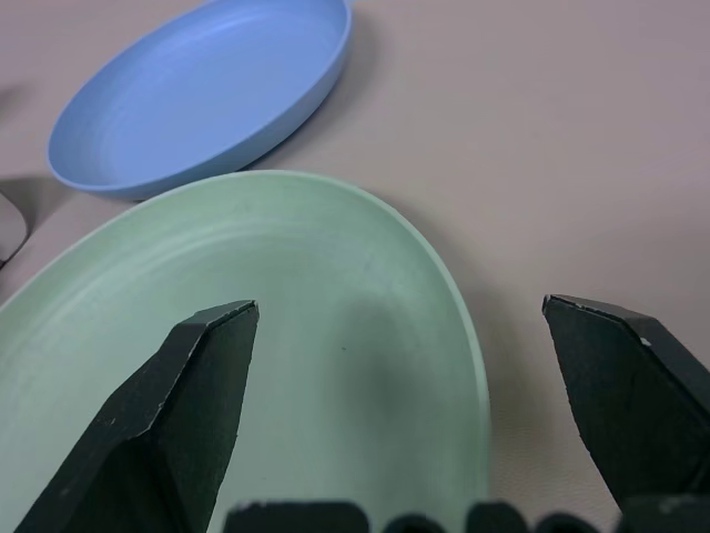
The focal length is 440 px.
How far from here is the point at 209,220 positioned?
0.18 metres

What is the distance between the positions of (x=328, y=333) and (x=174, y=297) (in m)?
0.07

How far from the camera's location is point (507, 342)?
12.4cm

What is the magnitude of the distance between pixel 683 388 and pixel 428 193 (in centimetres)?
11.4

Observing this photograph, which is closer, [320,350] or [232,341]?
[232,341]

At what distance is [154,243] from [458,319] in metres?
0.14

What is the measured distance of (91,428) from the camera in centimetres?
6.0

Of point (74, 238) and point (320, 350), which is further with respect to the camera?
point (74, 238)

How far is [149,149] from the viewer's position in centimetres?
23.9

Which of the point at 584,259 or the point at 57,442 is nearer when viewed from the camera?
the point at 584,259

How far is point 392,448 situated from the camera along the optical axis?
11.7 centimetres

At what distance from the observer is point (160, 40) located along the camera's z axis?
0.30 metres

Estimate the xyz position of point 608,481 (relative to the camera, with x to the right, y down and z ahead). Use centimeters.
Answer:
(4.7, 3.8, 7.8)

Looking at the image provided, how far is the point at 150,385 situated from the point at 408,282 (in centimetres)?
8.8

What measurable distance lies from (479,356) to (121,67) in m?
0.29

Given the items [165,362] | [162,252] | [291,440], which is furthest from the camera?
[162,252]

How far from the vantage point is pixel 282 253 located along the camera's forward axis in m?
0.17

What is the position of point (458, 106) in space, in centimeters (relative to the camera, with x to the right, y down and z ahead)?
(4.8, -7.0, 18.9)

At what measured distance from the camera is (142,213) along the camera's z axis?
185 millimetres

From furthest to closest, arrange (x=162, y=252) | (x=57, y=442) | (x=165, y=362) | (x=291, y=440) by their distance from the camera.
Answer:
(x=162, y=252) → (x=57, y=442) → (x=291, y=440) → (x=165, y=362)

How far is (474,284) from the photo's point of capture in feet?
0.45

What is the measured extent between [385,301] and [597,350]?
0.07m

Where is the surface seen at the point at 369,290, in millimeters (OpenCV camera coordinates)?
(7, 7, 146)
